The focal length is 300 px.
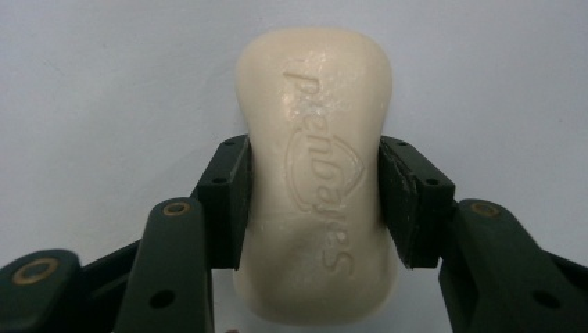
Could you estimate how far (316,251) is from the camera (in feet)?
0.25

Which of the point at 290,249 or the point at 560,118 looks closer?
the point at 290,249

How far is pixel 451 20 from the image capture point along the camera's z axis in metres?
0.12

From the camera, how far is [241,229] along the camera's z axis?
0.08m

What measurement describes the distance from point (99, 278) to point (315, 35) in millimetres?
81

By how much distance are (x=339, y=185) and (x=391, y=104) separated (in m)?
0.06

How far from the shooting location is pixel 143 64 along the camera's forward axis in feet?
0.39

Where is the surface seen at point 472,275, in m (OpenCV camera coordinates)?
(0.039, 0.024, 0.065)

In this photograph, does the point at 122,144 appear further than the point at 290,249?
Yes

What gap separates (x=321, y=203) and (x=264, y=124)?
2.6cm

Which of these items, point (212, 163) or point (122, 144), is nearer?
point (212, 163)

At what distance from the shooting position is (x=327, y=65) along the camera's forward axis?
0.262 feet

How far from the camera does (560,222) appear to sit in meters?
0.12

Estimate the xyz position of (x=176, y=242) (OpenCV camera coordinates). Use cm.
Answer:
(-2.4, 1.6, 6.1)

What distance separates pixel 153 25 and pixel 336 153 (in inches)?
3.79

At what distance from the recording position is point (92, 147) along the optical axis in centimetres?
11.6

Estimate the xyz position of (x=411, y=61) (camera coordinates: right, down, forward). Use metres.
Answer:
(0.049, -0.043, 0.122)

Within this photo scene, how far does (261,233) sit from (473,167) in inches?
3.61

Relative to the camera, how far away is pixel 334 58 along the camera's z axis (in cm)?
8.0

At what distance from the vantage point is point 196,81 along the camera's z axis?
11.9 cm

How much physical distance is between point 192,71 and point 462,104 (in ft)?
0.36
